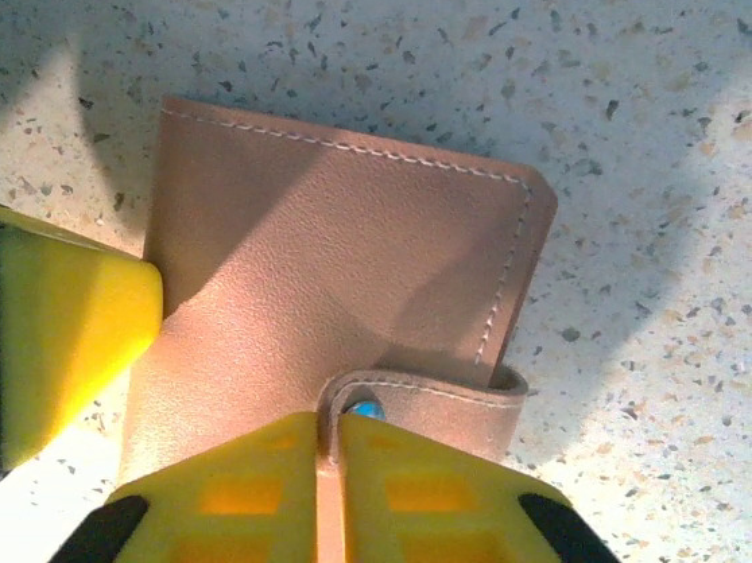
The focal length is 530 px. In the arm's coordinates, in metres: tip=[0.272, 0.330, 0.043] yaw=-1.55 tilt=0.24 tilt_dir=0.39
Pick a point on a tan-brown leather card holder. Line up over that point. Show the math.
Tan-brown leather card holder: at (342, 267)
Going straight down, the gripper lands at: (334, 412)
Error right in the image ≈ 0.002 m
Error up in the image ≈ 0.029 m
Image right, in the arm's axes = (cos(yaw), sin(yaw)) = (cos(-1.55), sin(-1.55)) = (0.021, -1.000)
Image up, in the arm's axes = (-sin(yaw), cos(yaw)) = (1.000, 0.021)
Move = error right × image right + error up × image up = 0.002 × (0.021, -1.000) + 0.029 × (1.000, 0.021) = (0.029, -0.001) m
Target = tip + move = (0.272, 0.330) + (0.029, -0.001) = (0.301, 0.329) m
Length of the move = √(0.029² + (-0.001)²) = 0.029 m
Lined up before moving (within 0.02 m)? 0.029 ≥ 0.02, so no
